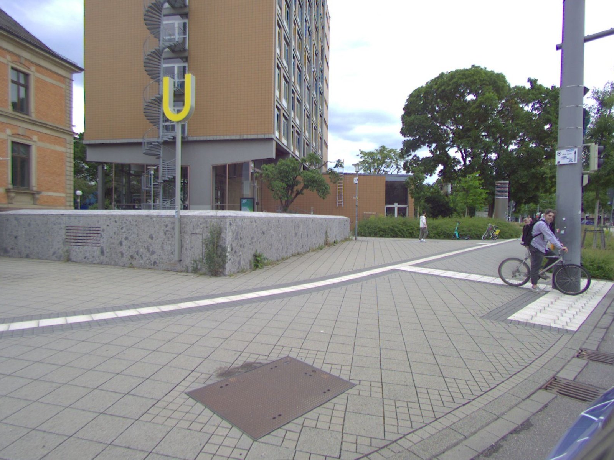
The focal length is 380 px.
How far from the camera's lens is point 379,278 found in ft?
29.1

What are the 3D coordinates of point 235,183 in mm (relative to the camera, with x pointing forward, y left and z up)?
(35968, 6826, 4305)

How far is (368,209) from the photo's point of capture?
34.6 metres

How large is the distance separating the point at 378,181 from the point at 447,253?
20.3 m

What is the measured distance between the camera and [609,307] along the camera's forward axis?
7.17 meters

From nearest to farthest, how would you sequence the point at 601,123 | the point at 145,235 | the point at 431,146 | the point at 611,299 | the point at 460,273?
the point at 611,299 → the point at 145,235 → the point at 460,273 → the point at 601,123 → the point at 431,146

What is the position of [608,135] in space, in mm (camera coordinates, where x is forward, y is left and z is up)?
(14841, -11252, 3423)

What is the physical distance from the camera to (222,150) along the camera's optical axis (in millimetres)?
31968

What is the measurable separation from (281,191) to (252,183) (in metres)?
4.25

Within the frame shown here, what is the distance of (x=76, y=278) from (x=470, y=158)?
153ft

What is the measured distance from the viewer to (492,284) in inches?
349

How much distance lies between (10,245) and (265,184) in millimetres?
19709

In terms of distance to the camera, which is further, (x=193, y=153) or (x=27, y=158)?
(x=193, y=153)

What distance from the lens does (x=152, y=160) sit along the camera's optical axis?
108ft

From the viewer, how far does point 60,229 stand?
32.7ft

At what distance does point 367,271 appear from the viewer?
9766 mm

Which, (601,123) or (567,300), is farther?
(601,123)

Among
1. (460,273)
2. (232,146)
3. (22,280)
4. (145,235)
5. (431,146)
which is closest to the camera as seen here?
(22,280)

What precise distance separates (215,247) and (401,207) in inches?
1310

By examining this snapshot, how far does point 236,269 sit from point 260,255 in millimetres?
1165

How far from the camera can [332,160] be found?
31347mm

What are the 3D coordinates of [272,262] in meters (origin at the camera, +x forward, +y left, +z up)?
(10.77, 0.99, -0.87)

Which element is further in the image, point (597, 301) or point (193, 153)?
point (193, 153)
